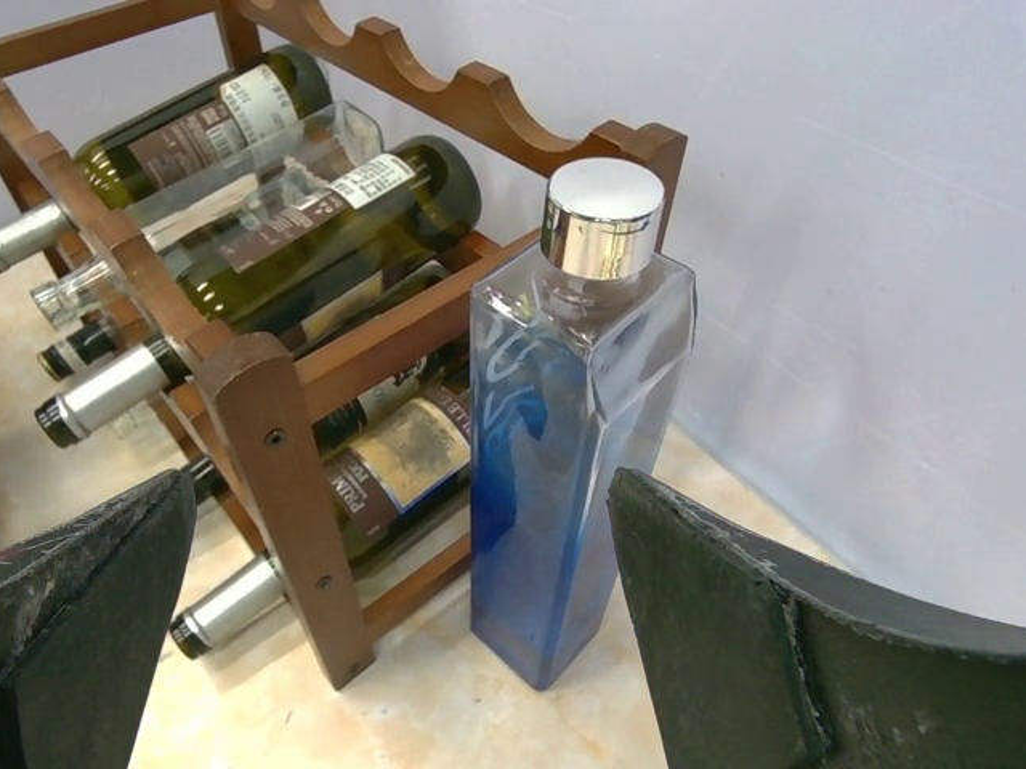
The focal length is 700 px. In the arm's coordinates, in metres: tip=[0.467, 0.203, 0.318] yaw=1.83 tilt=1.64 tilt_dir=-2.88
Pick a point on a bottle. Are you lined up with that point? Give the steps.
Bottle: pixel (582, 308)
Going straight down, the gripper lands: below the picture
Offset right in the picture ≈ 0.054 m
Offset up in the picture ≈ 0.080 m
Picture right, in the arm's axes = (cos(yaw), sin(yaw)) = (cos(1.83), sin(1.83)) = (-0.256, 0.967)
Picture up, in the arm's axes = (-sin(yaw), cos(yaw)) = (-0.967, -0.256)
Move = offset right * picture right + offset up * picture up = 0.054 * (-0.256, 0.967) + 0.080 * (-0.967, -0.256) = (-0.091, 0.032) m
New position = tip + move = (0.467, 0.203) + (-0.091, 0.032) = (0.376, 0.235) m
Distance to move = sqrt((-0.091)^2 + 0.032^2) = 0.096 m
Lined up (within 0.02 m)? 0.096 >= 0.02, so no
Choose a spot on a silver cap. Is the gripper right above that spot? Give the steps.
Silver cap: pixel (606, 196)
Going straight down, the gripper lands: below the picture
Offset right in the picture ≈ 0.058 m
Offset up in the picture ≈ 0.088 m
Picture right, in the arm's axes = (cos(yaw), sin(yaw)) = (cos(1.83), sin(1.83)) = (-0.256, 0.967)
Picture up, in the arm's axes = (-sin(yaw), cos(yaw)) = (-0.967, -0.256)
Move = offset right * picture right + offset up * picture up = 0.058 * (-0.256, 0.967) + 0.088 * (-0.967, -0.256) = (-0.100, 0.034) m
New position = tip + move = (0.467, 0.203) + (-0.100, 0.034) = (0.367, 0.237) m
Distance to move = sqrt((-0.100)^2 + 0.034^2) = 0.106 m
Lined up (within 0.02 m)? 0.106 >= 0.02, so no
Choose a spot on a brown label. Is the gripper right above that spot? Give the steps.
Brown label: pixel (298, 220)
Going straight down, the gripper lands: below the picture
Offset right in the picture ≈ -0.070 m
Offset up in the picture ≈ 0.264 m
Picture right, in the arm's axes = (cos(yaw), sin(yaw)) = (cos(1.83), sin(1.83)) = (-0.256, 0.967)
Picture up, in the arm's axes = (-sin(yaw), cos(yaw)) = (-0.967, -0.256)
Move = offset right * picture right + offset up * picture up = -0.070 * (-0.256, 0.967) + 0.264 * (-0.967, -0.256) = (-0.237, -0.135) m
New position = tip + move = (0.467, 0.203) + (-0.237, -0.135) = (0.230, 0.068) m
Distance to move = sqrt((-0.237)^2 + (-0.135)^2) = 0.273 m
Lined up (within 0.02 m)? 0.273 >= 0.02, so no
